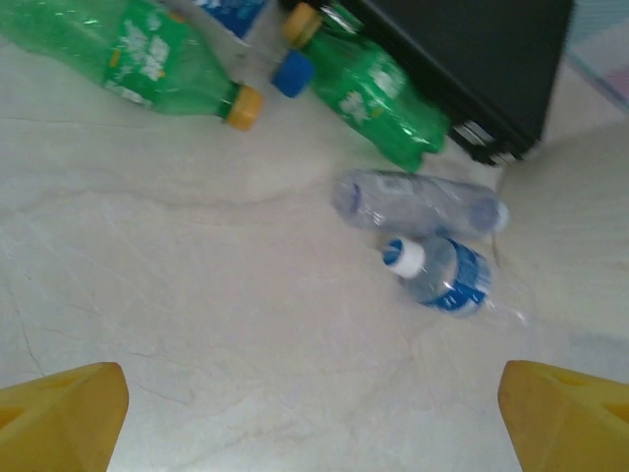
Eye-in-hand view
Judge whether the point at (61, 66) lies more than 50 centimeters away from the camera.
no

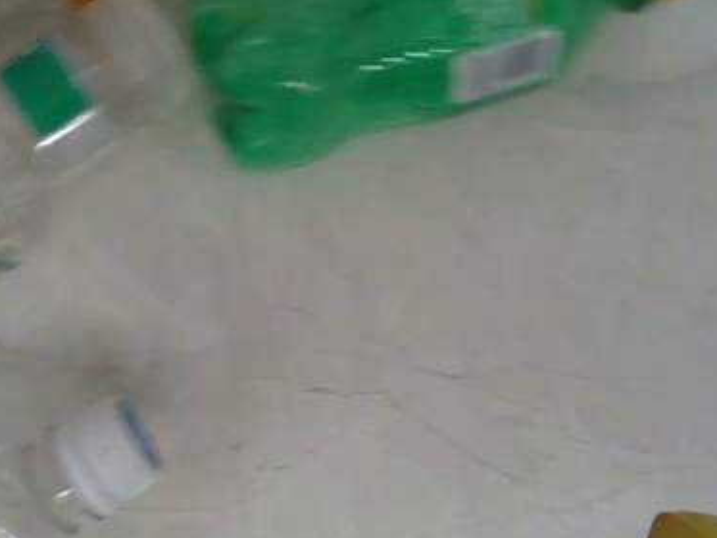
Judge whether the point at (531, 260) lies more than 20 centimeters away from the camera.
yes

